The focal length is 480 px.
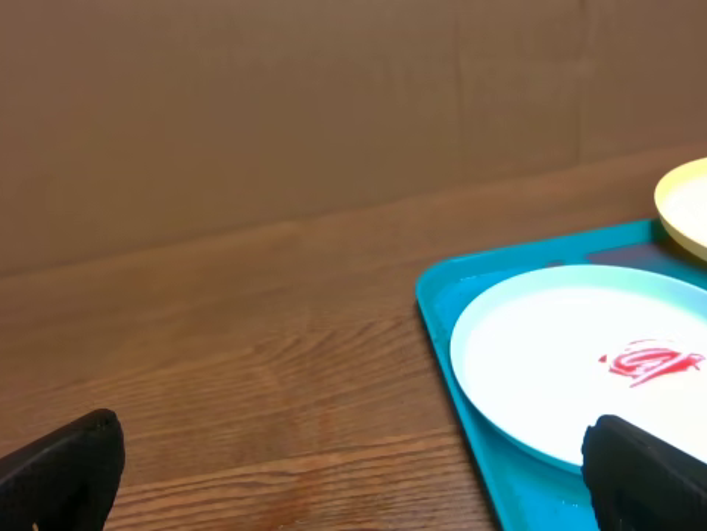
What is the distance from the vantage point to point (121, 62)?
52.5 cm

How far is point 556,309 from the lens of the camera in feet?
1.171

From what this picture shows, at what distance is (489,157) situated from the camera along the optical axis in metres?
0.602

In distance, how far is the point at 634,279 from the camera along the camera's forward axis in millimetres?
350

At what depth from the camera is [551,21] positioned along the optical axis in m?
0.533

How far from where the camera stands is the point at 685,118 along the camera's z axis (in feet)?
1.951

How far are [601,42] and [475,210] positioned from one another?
0.245 meters

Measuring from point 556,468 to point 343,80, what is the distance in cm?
45.1

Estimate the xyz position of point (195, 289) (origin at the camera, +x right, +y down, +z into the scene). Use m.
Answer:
(-0.166, 0.026, 0.502)

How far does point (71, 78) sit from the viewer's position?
52.9 cm

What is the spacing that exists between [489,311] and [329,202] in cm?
31.3

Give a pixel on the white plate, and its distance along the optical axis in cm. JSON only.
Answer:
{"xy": [619, 362], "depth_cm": 30.3}

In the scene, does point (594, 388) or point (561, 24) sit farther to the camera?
point (561, 24)

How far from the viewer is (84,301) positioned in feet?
1.724

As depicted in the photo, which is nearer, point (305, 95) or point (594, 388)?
point (594, 388)

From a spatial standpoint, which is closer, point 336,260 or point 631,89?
point 336,260

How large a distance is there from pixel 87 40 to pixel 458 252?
454 mm

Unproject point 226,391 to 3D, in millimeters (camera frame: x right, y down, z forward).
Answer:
(-95, 94, 358)
